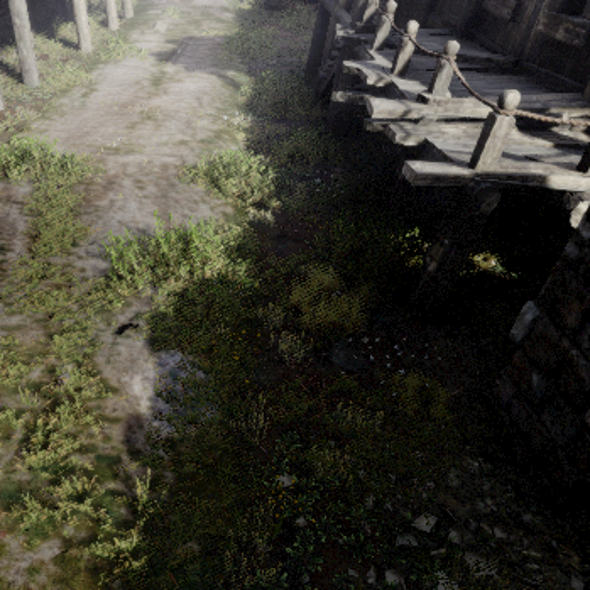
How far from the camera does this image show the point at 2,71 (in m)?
15.0

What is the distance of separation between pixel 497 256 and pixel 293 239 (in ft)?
9.63

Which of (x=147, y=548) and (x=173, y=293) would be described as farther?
(x=173, y=293)

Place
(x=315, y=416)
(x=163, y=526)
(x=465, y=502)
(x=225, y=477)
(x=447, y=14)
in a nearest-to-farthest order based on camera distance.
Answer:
(x=163, y=526) < (x=225, y=477) < (x=465, y=502) < (x=315, y=416) < (x=447, y=14)

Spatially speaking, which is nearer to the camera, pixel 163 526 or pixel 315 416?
pixel 163 526

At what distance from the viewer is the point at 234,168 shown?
9.31 m

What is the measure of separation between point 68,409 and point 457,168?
4.71 m

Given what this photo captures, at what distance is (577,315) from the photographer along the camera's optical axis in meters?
4.74

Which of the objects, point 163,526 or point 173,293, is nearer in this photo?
point 163,526

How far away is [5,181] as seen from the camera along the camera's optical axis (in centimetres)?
849

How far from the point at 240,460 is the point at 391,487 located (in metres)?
1.33

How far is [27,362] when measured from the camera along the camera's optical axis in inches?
203

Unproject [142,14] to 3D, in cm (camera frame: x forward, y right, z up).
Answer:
(2369, -688, 1233)

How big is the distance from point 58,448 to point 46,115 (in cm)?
993

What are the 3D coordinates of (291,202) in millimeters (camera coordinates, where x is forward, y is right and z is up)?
(9480, -148, 1576)

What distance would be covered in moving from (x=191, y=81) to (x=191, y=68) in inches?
68.6

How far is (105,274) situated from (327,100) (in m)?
9.96

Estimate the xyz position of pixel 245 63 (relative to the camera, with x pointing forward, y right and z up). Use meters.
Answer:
(17.81, -1.75, 7.44)

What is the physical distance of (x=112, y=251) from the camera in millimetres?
6554

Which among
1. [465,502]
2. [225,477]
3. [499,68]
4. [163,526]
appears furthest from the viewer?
[499,68]

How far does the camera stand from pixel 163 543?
3.84 m

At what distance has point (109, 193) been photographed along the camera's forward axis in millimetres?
8611

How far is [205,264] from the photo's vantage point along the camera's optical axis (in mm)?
6804
